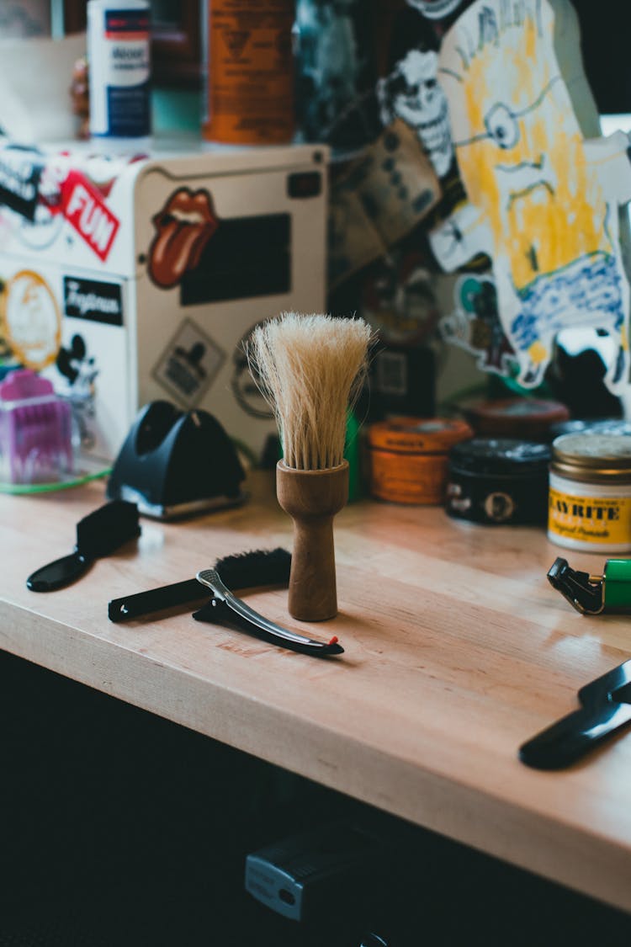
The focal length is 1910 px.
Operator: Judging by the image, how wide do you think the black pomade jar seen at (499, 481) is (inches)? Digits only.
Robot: 2.8
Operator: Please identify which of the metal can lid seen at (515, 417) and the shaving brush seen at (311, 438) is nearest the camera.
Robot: shaving brush
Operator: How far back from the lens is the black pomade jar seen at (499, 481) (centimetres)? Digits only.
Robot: 136.7
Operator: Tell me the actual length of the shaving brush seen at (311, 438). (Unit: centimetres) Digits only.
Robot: 18.6
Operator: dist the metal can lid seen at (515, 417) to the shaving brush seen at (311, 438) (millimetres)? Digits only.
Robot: 341
